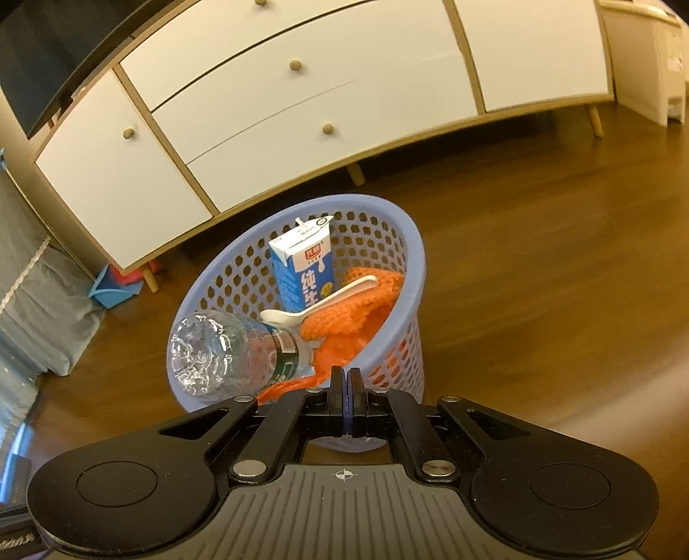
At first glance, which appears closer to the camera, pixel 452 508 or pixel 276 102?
pixel 452 508

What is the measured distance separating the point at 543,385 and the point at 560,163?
529mm

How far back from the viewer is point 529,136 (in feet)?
2.151

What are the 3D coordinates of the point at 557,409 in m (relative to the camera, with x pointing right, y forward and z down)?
(0.257, 0.296, 0.133)

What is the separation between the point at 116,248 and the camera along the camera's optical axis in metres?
0.735

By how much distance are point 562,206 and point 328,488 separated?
63.5 centimetres

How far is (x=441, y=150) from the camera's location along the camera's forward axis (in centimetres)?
75.1

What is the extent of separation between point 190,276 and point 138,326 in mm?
221

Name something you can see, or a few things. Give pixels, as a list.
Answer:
- lilac perforated plastic basket [410, 275]
- clear crushed plastic bottle [229, 351]

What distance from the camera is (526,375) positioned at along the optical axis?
13.34 inches

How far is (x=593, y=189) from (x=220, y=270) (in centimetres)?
68.9

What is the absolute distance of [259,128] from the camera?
552 millimetres

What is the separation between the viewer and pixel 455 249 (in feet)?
1.702

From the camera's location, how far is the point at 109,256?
752mm

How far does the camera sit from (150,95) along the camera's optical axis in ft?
1.529

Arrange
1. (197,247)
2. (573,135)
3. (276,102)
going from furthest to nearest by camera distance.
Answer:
(197,247) > (573,135) > (276,102)

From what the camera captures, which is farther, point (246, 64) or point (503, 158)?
point (503, 158)

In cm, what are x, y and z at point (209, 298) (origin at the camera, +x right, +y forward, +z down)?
(-14.7, 34.7, 0.3)
